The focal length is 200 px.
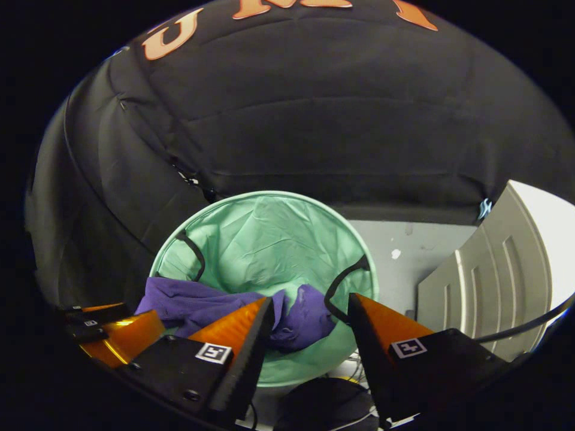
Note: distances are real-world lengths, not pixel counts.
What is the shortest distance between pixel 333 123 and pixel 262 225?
0.478 metres

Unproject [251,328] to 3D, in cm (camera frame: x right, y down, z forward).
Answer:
(-2.4, 7.8, 9.7)

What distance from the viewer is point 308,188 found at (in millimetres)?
903

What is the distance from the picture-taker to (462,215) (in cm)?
75.9

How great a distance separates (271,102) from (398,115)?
44.6 centimetres

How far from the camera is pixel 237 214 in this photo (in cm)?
42.1

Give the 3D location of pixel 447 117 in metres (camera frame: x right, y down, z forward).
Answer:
(0.566, -0.419, 0.420)

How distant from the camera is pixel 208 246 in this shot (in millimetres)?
396

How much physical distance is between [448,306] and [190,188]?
1149mm

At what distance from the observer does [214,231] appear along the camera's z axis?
0.405 metres

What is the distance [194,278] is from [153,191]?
2.107 feet

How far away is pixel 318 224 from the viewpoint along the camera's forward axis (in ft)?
1.275

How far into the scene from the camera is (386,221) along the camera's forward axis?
3.254 feet

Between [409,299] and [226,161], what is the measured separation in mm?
1120

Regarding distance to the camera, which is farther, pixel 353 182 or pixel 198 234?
pixel 353 182

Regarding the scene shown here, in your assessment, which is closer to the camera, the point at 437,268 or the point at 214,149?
the point at 437,268

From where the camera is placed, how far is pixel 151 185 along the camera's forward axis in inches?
27.93

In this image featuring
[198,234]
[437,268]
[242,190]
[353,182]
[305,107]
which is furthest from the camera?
[242,190]

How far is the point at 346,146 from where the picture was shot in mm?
667

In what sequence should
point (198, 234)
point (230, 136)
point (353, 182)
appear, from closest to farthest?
point (198, 234)
point (230, 136)
point (353, 182)

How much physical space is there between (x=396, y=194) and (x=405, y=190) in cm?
5.3

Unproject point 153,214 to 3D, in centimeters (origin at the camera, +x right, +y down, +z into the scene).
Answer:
(-65.6, -1.0, 76.8)

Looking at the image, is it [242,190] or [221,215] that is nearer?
[221,215]
